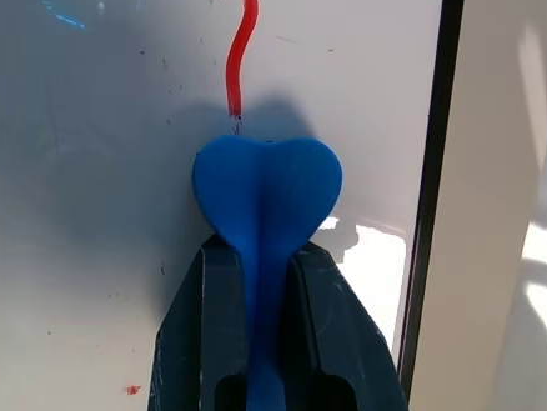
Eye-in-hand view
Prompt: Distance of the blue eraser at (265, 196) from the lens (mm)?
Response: The blue eraser at (265, 196) sits about 111 mm away.

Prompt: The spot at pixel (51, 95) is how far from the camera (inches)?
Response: It's roughly 4.8 in from the lens.

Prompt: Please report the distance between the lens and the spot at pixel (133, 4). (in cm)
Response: Maybe 12.1 cm.

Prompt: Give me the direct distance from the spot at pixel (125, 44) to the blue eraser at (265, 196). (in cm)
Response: Just about 5.5 cm.

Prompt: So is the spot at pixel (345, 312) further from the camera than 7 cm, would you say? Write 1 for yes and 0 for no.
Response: 1

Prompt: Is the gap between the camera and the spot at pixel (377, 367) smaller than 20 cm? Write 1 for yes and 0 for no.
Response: 1

